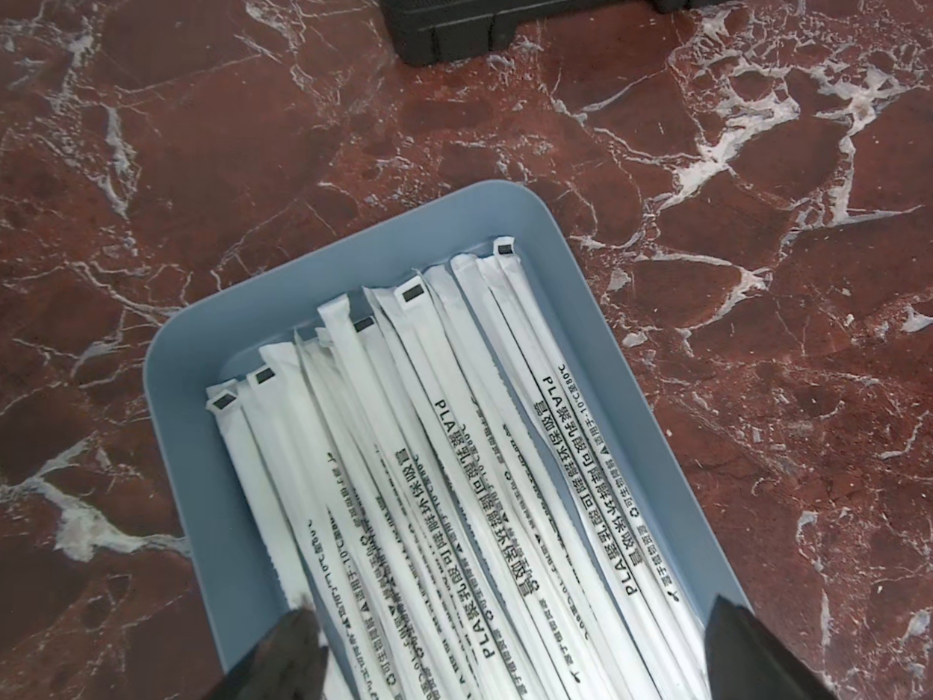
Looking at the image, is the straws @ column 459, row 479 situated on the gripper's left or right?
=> left
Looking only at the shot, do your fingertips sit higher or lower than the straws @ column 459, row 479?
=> lower
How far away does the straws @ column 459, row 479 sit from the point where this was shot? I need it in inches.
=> 9.2 in
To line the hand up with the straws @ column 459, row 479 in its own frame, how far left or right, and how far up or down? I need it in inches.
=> left by 1.0 in, down by 2.8 in
